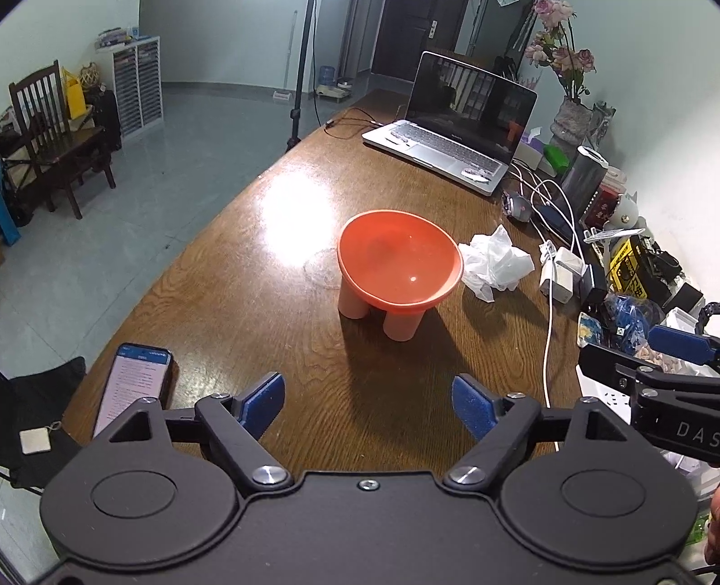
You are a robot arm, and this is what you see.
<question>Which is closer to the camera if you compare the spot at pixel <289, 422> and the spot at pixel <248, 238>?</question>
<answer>the spot at pixel <289, 422></answer>
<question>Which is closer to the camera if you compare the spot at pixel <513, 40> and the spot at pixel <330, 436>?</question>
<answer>the spot at pixel <330, 436></answer>
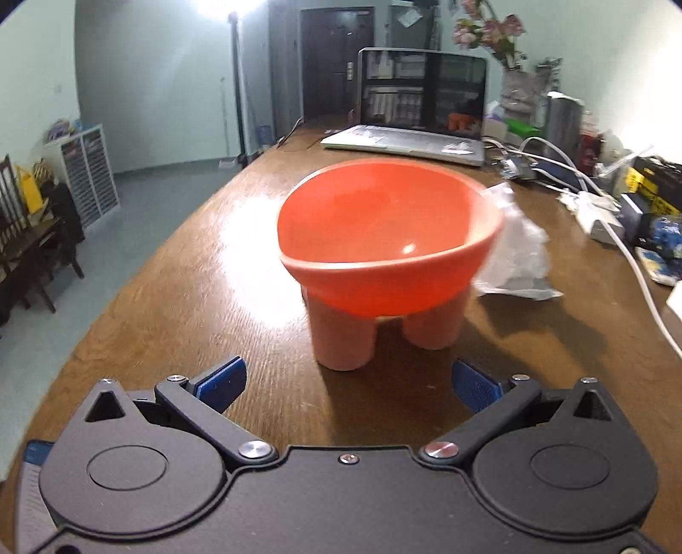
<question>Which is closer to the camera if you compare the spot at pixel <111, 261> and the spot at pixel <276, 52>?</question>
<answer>the spot at pixel <111, 261></answer>
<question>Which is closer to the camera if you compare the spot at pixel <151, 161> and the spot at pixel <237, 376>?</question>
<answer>the spot at pixel <237, 376></answer>
